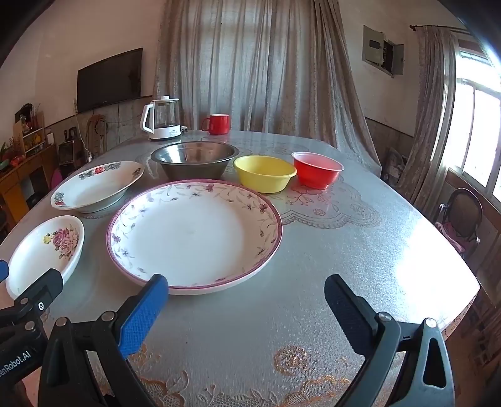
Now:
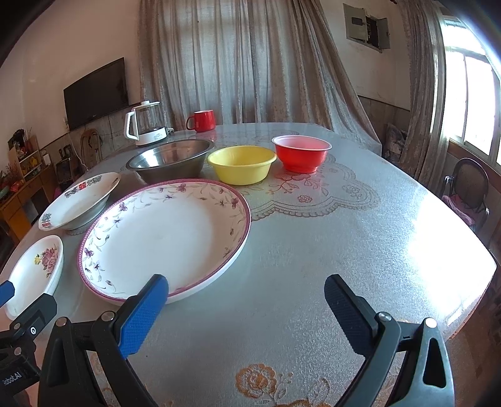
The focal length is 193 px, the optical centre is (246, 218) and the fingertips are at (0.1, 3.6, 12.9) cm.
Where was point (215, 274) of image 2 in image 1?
[256, 269]
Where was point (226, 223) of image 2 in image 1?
[255, 226]
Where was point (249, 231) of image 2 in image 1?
[282, 235]
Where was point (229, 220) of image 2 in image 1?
[258, 223]
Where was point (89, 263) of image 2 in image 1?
[117, 248]
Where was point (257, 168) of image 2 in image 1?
[279, 179]
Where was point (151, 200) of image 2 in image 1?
[178, 195]
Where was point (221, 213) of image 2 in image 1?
[249, 216]
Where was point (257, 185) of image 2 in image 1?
[277, 195]
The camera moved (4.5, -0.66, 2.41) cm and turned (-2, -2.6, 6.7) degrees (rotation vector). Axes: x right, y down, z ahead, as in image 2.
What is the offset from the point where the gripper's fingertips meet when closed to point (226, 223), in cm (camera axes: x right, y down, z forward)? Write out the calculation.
Match in image 1: (255, 226)
Lens distortion: small
With the camera's turn undone = (255, 226) rotated by (2, 2.6, -6.7) degrees = (264, 218)
Disparity in x = 264 - 226 = 38 px
Pixels from centre = 264 - 246 = 18 px
Depth = (focal length · move right - pixels from centre · move ahead) / disparity = (193 · 4.5 - 18 · 2.41) / 38 = (868.5 - 43.38) / 38 = 825.12 / 38 = 21.7 cm
Right of the camera = (x - centre x) · depth / focal length = (226 - 246) · 21.7 / 193 = -2.2 cm
Down from the camera = (y - centre y) · depth / focal length = (223 - 218) · 21.7 / 193 = 0.6 cm
Offset = (right, down, depth) - fingertips = (-2.2, 0.6, 21.7) - (0.1, 3.6, 12.9) = (-2.3, -3.0, 8.8) cm
Between the fingers? no
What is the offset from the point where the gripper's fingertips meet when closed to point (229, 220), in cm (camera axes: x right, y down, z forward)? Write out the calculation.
Match in image 1: (258, 223)
Lens distortion: small
With the camera's turn undone = (258, 223) rotated by (2, 2.6, -6.7) degrees = (267, 214)
Disparity in x = 267 - 229 = 38 px
Pixels from centre = 267 - 246 = 21 px
Depth = (focal length · move right - pixels from centre · move ahead) / disparity = (193 · 4.5 - 21 · 2.41) / 38 = (868.5 - 50.61) / 38 = 817.89 / 38 = 21.5 cm
Right of the camera = (x - centre x) · depth / focal length = (229 - 246) · 21.5 / 193 = -1.9 cm
Down from the camera = (y - centre y) · depth / focal length = (220 - 218) · 21.5 / 193 = 0.2 cm
Offset = (right, down, depth) - fingertips = (-1.9, 0.2, 21.5) - (0.1, 3.6, 12.9) = (-2.0, -3.4, 8.6) cm
Between the fingers? no
